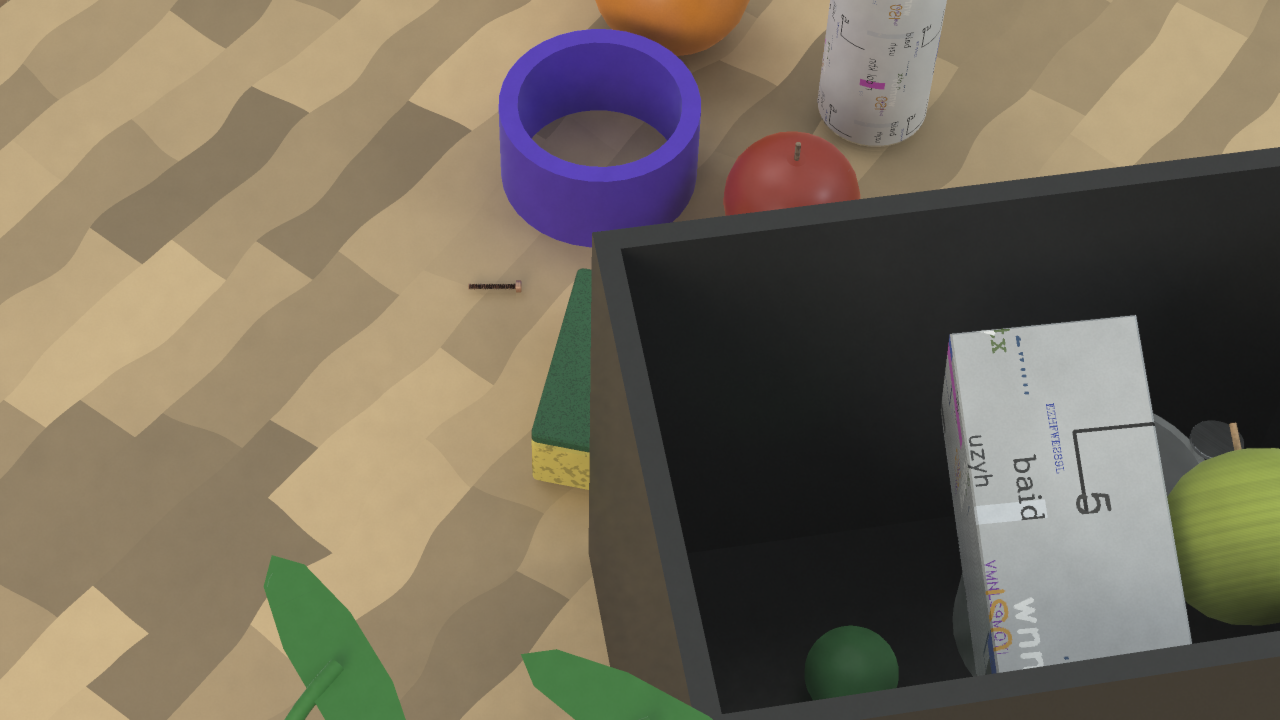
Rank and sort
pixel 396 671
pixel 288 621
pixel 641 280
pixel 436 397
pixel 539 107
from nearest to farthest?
pixel 288 621 → pixel 641 280 → pixel 396 671 → pixel 436 397 → pixel 539 107

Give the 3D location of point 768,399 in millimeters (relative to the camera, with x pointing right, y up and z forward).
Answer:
(50, -15, 927)

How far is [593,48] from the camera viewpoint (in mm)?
1124

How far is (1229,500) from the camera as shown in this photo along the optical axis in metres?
0.811

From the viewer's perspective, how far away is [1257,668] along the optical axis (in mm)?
750

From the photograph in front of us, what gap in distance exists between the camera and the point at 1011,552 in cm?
81.1

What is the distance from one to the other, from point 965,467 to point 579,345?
247 millimetres

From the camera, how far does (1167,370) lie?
3.155ft

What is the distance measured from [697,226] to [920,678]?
0.811ft

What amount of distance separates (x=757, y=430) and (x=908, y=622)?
0.117 metres

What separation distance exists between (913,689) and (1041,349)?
0.157 meters

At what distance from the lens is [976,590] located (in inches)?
33.09

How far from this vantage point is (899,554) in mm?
1016

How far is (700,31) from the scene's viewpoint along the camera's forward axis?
3.746 ft

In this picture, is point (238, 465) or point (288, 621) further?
point (238, 465)

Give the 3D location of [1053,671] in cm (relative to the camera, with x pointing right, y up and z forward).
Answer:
(12.8, -9.7, 74.0)

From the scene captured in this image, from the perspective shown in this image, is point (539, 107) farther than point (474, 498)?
Yes
